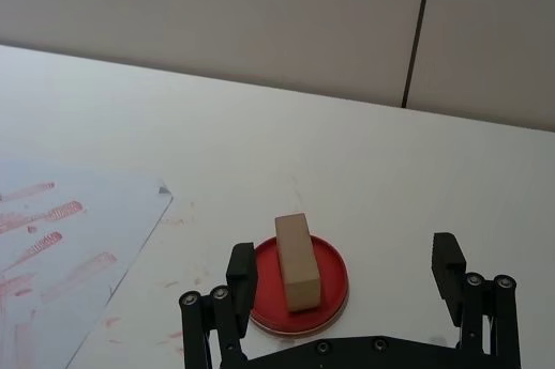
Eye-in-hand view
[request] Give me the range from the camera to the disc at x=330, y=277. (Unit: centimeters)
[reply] The depth is 26.1 cm.
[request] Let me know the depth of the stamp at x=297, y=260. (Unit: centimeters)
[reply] About 22.8 cm.
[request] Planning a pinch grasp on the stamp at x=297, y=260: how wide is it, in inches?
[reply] It measures about 0.7 in.
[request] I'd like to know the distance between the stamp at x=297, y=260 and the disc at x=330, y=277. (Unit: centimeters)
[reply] My estimate is 4.2 cm.
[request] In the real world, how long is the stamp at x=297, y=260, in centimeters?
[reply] 5.3 cm end to end.
